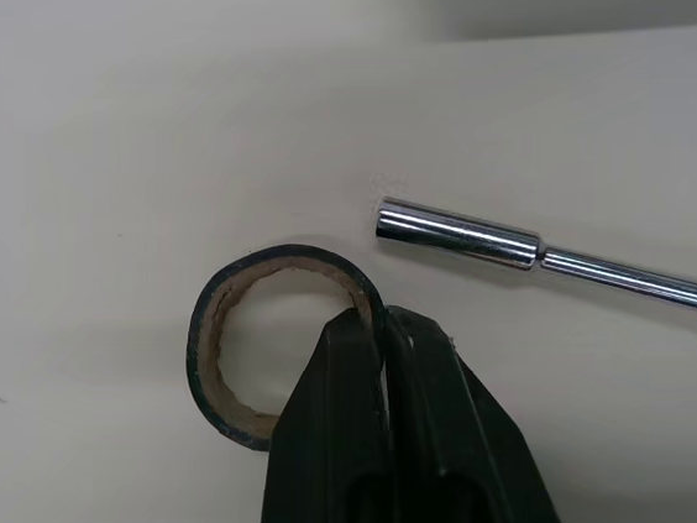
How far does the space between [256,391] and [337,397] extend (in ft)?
0.124

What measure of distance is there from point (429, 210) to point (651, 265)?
0.148 feet

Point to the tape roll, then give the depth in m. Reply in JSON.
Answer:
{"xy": [197, 345], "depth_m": 0.094}

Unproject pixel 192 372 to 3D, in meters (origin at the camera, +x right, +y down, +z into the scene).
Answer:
(-0.030, 0.022, 0.093)

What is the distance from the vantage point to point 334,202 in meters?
0.101

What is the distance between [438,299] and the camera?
100 mm

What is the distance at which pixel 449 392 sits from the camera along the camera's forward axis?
67mm

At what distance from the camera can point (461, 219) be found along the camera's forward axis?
0.098 m

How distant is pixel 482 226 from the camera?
0.098 metres

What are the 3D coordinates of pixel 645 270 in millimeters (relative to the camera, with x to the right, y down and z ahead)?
(59, 2, 98)

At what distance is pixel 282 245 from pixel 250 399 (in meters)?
0.032

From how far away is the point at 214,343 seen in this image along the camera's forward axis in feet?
0.323

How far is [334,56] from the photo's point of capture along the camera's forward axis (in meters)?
0.105

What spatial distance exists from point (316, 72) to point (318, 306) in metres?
0.050

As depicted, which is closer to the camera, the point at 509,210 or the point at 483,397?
the point at 483,397

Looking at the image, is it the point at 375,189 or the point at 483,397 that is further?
the point at 375,189

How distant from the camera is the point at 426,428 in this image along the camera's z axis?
0.202 ft
